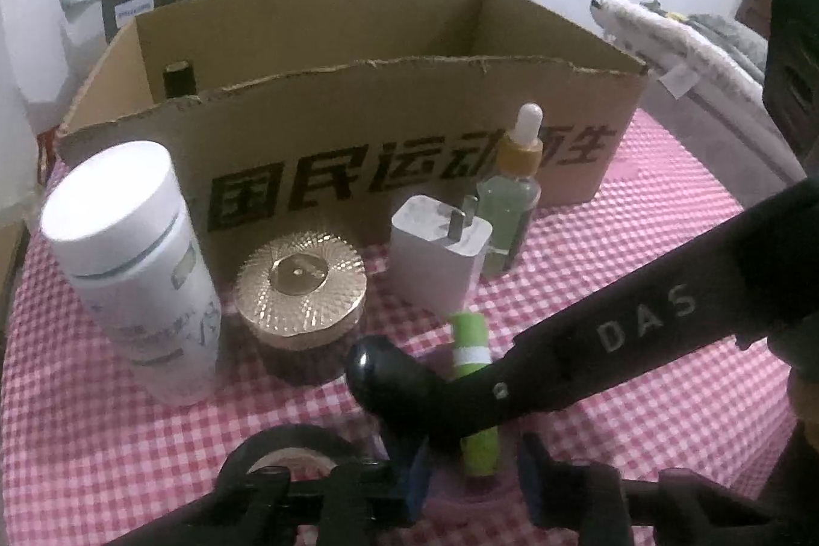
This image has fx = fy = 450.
The dropper bottle seen at (509,194), compared to the cardboard box seen at (345,99), appears on the right side in the image.
Horizontal centring requires the white bottle seen at (118,229) to move toward the right.
compared to the white bottle seen at (118,229), the gold-lidded jar is more to the right in this shot.
Which way the dropper bottle seen at (509,194) moves to reach the black tape roll, left or right in the image: left.
compared to the white charger, the gold-lidded jar is more to the left in this shot.
